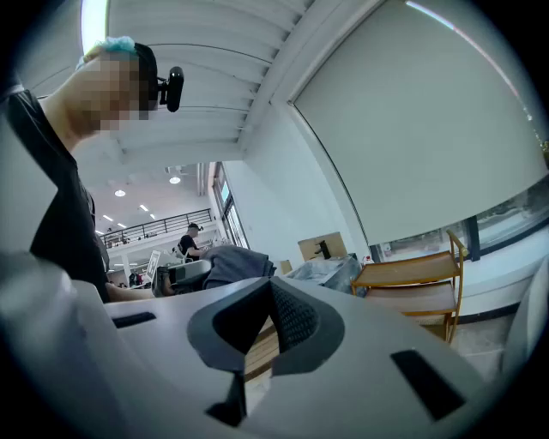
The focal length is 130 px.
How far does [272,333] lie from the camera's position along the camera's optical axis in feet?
3.707

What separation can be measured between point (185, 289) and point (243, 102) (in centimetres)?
216.0

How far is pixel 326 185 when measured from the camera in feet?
3.538

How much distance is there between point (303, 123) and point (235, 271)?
64.50 inches

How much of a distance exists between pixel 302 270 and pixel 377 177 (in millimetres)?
1086

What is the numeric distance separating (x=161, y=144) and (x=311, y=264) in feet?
8.830

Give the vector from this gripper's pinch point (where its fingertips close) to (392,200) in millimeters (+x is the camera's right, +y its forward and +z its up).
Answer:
(953, 703, 175)

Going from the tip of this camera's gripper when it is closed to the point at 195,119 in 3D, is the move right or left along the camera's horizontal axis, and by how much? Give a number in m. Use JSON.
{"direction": "left", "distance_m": 1.111}

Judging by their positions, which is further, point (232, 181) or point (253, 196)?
point (232, 181)

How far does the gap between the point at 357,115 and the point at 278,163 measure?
1001 mm

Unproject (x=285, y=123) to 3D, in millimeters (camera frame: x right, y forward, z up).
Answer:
(131, 1255, 1030)

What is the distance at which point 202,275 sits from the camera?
18.0 cm

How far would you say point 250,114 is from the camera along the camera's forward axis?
159.6 cm

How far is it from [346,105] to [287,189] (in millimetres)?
1069

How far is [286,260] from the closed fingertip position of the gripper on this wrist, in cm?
188.2

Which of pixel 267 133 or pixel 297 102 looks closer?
pixel 297 102

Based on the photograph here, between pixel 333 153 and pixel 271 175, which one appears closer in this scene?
pixel 333 153

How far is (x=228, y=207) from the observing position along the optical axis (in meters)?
4.628

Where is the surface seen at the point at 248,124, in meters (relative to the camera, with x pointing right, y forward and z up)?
(-0.385, 1.726, 1.394)

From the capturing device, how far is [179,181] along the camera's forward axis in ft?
17.211

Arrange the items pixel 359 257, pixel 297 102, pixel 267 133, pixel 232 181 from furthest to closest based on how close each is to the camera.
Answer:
pixel 232 181, pixel 267 133, pixel 297 102, pixel 359 257

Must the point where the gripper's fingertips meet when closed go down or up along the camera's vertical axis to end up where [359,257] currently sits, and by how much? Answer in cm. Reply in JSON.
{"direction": "down", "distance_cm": 30.8}

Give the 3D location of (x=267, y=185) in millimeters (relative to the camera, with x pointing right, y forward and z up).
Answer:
(-92, 1876, 443)

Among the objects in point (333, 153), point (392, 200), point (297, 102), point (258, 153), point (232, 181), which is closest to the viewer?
point (392, 200)

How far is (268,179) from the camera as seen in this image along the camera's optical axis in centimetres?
180.7

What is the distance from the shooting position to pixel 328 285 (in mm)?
715

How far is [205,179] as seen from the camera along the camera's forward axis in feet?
17.731
